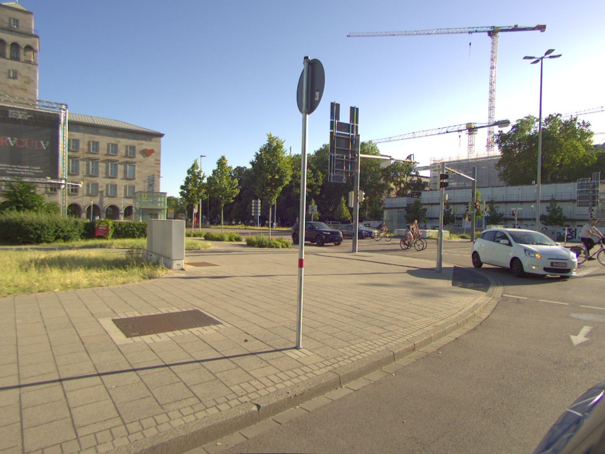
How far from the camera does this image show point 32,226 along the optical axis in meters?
19.1

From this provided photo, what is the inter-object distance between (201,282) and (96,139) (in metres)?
78.9

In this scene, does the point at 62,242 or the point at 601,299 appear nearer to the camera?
the point at 601,299

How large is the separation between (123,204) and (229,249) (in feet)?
226

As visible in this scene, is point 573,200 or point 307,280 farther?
point 573,200

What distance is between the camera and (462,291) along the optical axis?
345 inches

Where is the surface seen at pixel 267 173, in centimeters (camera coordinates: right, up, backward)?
(-198, 288, -2102)

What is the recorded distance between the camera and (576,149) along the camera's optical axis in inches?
2625

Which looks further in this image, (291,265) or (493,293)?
(291,265)

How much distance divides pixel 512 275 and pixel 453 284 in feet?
11.0

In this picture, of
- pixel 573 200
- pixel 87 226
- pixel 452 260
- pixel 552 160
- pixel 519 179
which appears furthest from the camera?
pixel 519 179

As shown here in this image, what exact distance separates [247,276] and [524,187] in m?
68.6

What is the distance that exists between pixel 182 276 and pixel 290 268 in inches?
151

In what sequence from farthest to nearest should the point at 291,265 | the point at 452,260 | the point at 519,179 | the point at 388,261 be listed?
the point at 519,179
the point at 452,260
the point at 388,261
the point at 291,265

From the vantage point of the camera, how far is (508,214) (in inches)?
2552

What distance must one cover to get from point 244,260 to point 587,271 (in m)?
11.6

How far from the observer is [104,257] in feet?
37.4

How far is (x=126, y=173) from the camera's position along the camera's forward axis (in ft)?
253

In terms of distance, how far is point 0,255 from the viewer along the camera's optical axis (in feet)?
39.2

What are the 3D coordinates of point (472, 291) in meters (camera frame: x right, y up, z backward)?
(3.85, -1.42, -8.88)

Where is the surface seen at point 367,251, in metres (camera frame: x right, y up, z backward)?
(3.43, -1.25, -20.23)

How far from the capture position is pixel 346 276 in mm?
10272

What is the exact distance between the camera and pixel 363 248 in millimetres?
22631
